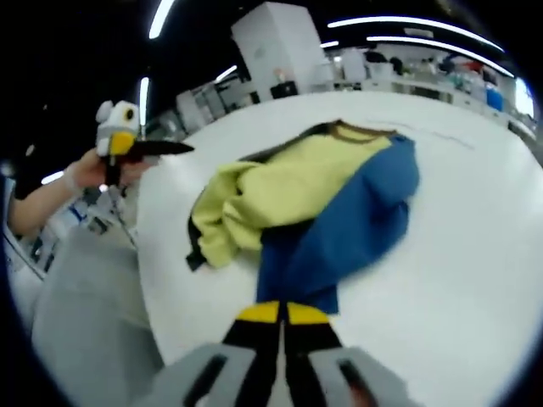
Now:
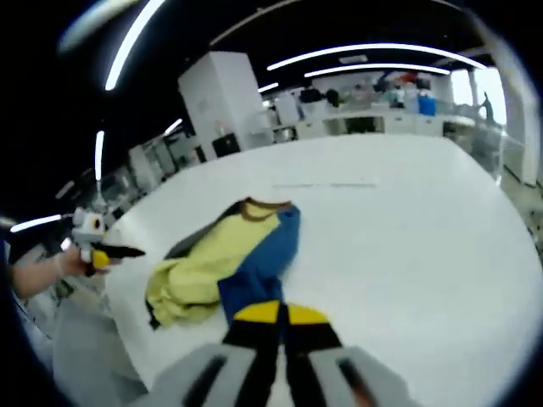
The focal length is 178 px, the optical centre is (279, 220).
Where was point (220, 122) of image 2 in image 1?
[279, 69]
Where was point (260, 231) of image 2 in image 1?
[363, 152]
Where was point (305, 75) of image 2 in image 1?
[367, 39]
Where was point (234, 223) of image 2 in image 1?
[323, 142]
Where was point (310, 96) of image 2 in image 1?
[376, 58]
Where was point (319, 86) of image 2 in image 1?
[383, 52]
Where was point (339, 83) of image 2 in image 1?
[404, 53]
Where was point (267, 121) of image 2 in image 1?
[331, 73]
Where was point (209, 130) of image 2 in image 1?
[267, 76]
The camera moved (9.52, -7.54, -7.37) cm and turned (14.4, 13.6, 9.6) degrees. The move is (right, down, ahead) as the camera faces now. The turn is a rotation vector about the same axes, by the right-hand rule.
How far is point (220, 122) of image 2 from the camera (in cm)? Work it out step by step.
In image 1: (279, 69)
Lens distortion: too large to triangulate
Depth: about 244.7 cm
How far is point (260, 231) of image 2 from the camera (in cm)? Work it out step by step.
In image 1: (363, 152)
Lens distortion: too large to triangulate
Depth: about 35.5 cm
